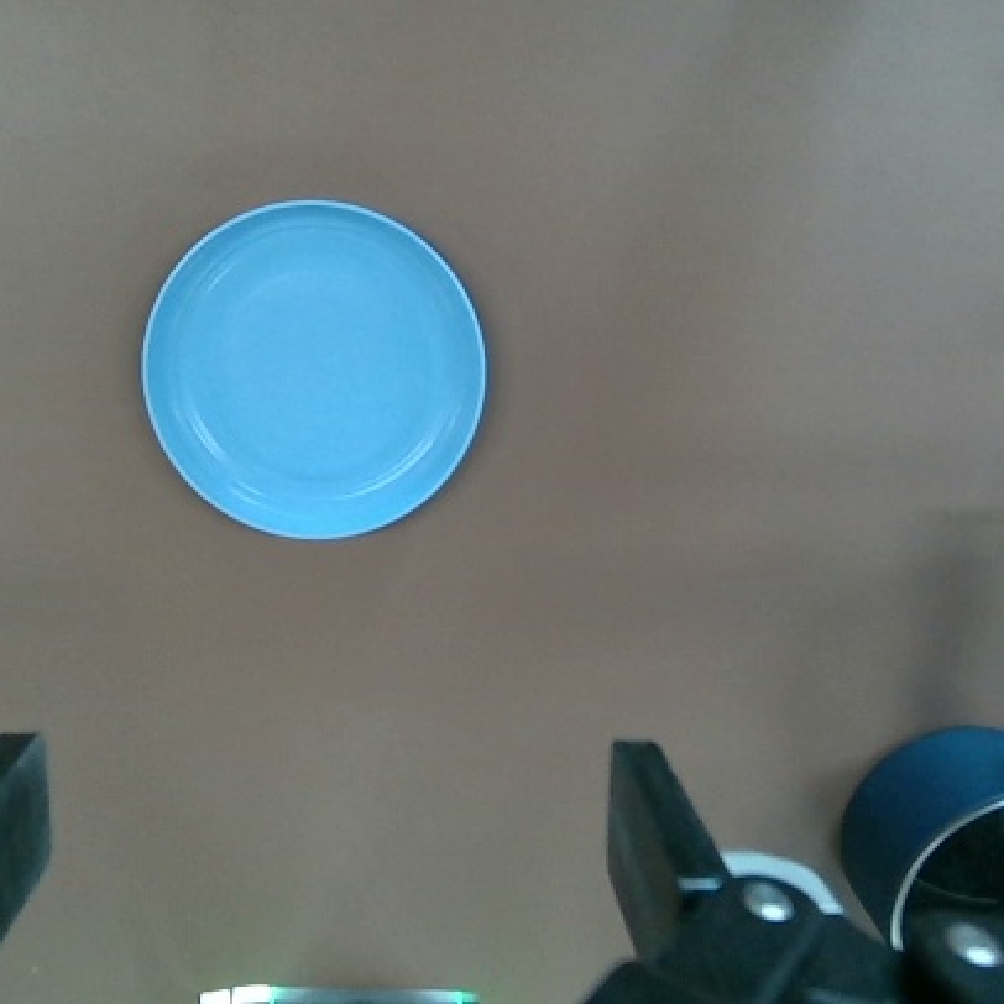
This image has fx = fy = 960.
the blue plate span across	19.8 centimetres.
